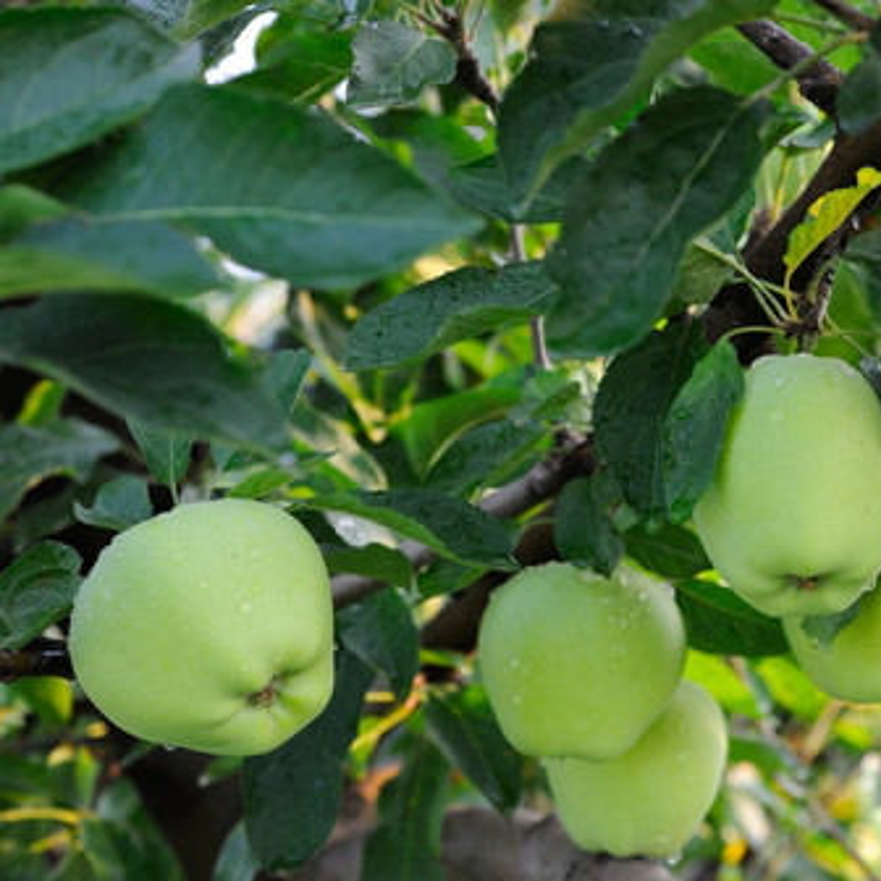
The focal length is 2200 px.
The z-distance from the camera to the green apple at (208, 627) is 0.605 m.
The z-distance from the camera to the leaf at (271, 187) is 0.511 m.
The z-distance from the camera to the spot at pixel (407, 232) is 0.498 m.
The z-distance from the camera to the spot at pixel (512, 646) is 0.731 m.
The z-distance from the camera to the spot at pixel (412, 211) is 0.500 m.
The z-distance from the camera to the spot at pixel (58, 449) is 0.514 m.
